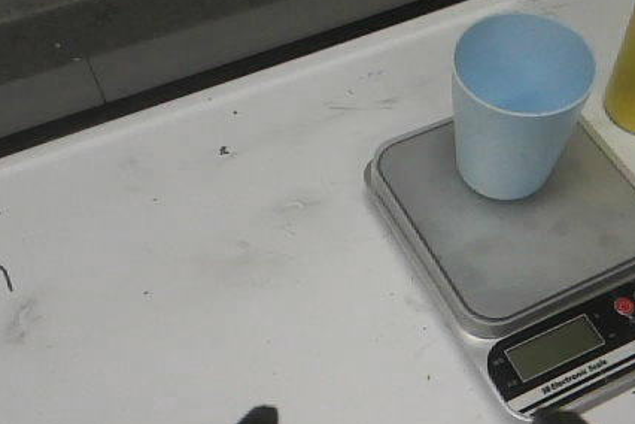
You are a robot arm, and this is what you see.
<question>If you stood where the camera is, facing the same way, which way, left or right, would you turn your head to look straight at the scale at x=570, y=299?</question>
<answer>Right</answer>
<question>If something struck the scale at x=570, y=299 on its right as seen in the photo, would the scale at x=570, y=299 move toward the edge or the middle of the frame?</question>
<answer>The middle</answer>
<question>Would nudging the camera rightward bring the cup closer to the middle of the view?</question>
<answer>Yes</answer>
